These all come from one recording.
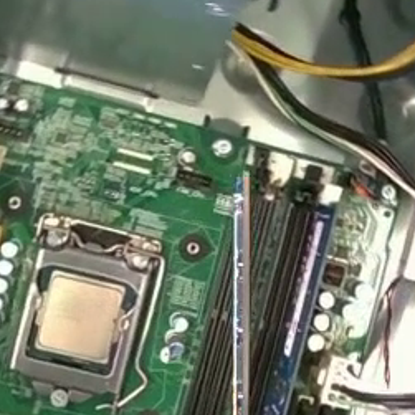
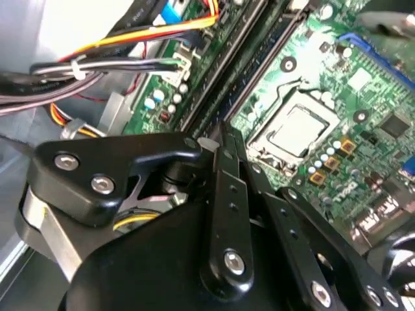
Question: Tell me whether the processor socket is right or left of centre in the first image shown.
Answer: Left.

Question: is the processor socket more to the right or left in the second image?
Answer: Right.

